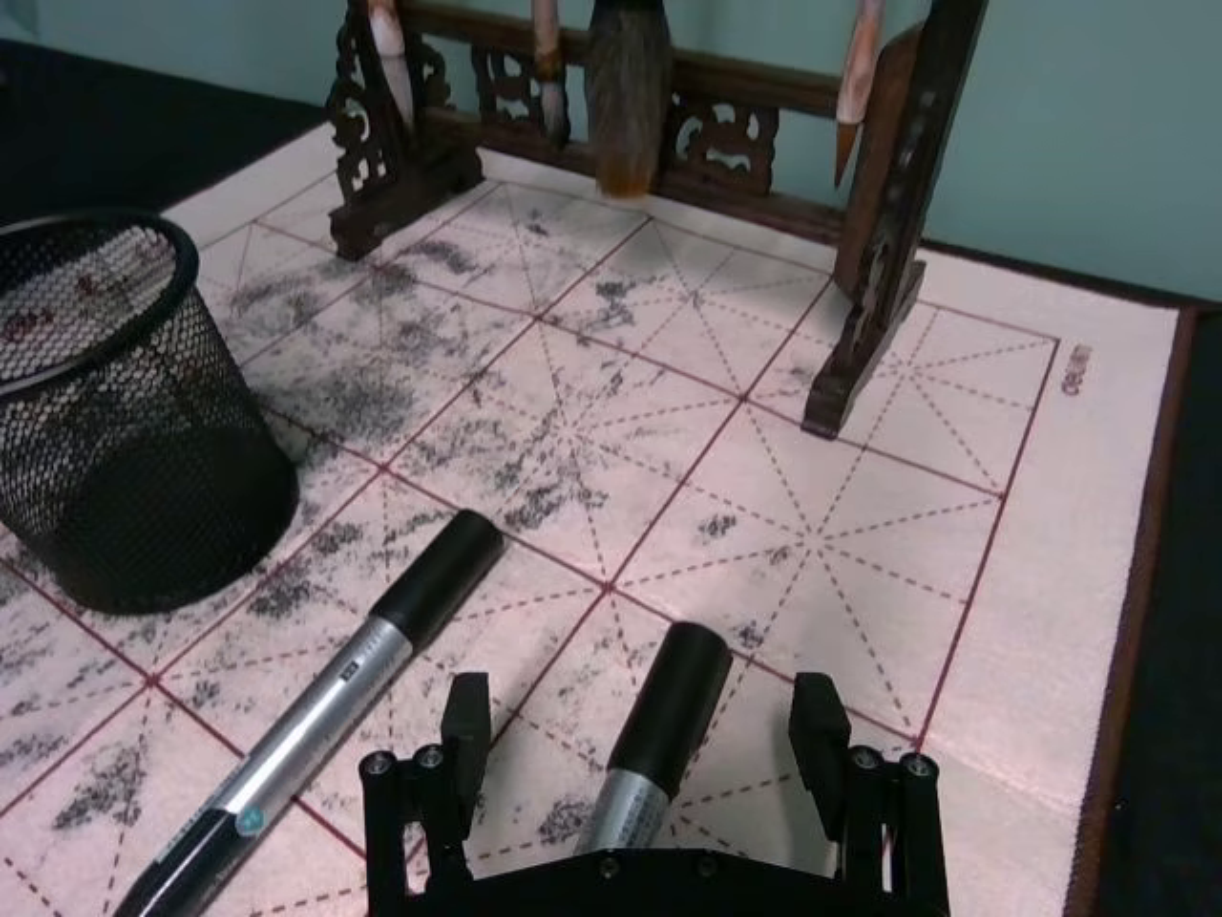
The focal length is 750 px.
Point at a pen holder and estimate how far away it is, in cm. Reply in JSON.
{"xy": [113, 438], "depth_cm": 19.8}
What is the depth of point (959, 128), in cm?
34.4
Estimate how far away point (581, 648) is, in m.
0.228
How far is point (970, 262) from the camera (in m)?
0.355
